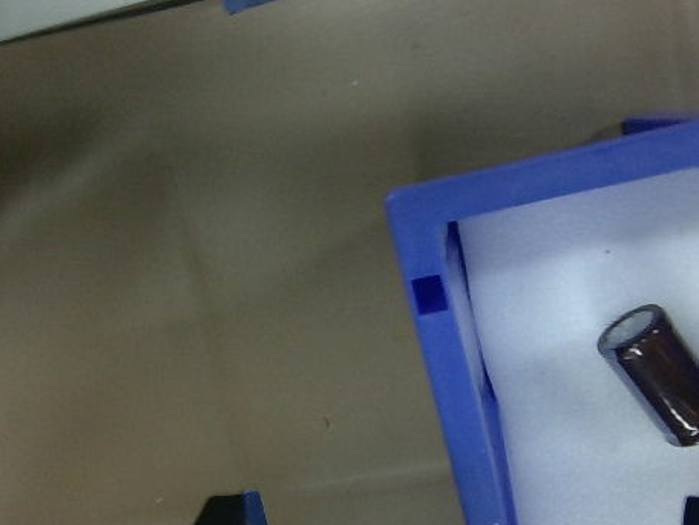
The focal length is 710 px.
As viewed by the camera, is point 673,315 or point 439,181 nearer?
point 439,181

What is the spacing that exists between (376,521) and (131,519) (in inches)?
5.04

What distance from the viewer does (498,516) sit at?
204mm

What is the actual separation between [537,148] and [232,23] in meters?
0.146

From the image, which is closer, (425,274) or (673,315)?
(425,274)

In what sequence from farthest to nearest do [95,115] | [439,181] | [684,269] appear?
1. [95,115]
2. [684,269]
3. [439,181]

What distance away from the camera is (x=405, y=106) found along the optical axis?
317 mm

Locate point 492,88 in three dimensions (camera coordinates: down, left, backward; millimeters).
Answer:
(-77, -63, -312)

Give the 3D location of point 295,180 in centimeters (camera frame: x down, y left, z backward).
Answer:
(-3.8, 2.5, -32.9)

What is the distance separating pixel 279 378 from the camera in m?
0.347

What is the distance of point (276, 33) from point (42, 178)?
0.131m

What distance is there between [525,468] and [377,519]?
8.4cm

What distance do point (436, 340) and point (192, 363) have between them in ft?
0.616

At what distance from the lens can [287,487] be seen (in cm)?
35.7

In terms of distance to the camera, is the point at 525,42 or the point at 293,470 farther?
the point at 293,470

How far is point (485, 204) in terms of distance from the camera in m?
0.188

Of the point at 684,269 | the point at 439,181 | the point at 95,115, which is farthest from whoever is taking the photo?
the point at 95,115

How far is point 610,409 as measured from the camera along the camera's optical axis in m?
0.304

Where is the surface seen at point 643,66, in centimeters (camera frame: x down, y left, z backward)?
(-8.5, -12.7, -30.2)

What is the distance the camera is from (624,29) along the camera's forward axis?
0.301 metres

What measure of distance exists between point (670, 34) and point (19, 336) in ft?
1.098

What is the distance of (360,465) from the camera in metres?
0.349

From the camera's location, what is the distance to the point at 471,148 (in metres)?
0.316
